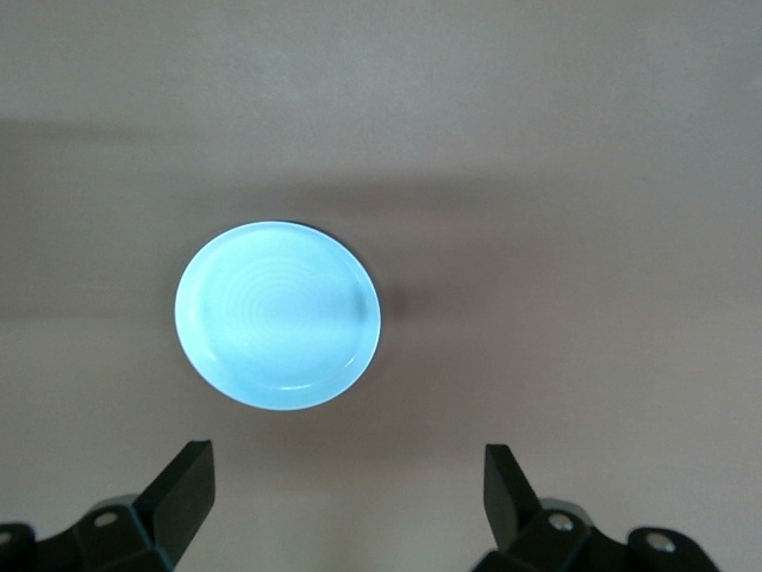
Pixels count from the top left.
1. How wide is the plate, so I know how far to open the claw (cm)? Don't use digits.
nineteen centimetres
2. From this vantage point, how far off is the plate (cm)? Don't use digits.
forty-three centimetres
